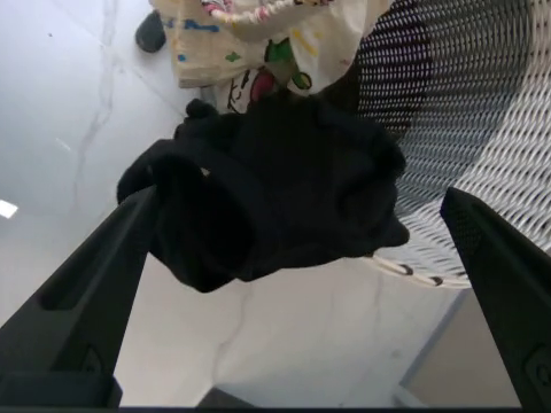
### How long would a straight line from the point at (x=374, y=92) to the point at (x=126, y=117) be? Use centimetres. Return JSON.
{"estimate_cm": 45.7}

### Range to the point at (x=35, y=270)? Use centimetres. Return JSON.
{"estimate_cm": 59.2}

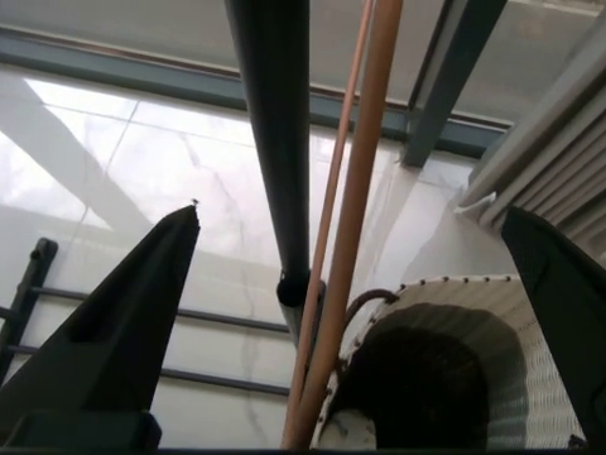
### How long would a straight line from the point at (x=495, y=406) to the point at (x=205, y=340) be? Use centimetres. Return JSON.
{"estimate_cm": 68.0}

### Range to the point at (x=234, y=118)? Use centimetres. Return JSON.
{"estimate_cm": 126.3}

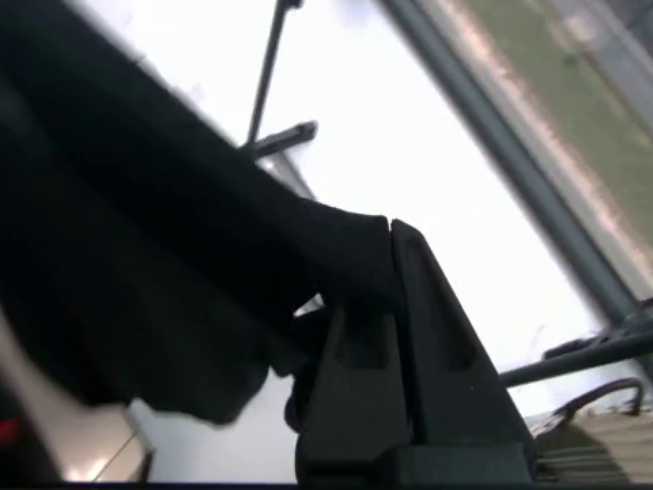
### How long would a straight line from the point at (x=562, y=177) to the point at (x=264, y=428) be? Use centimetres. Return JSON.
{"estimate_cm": 107.8}

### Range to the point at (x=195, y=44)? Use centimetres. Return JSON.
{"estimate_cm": 124.1}

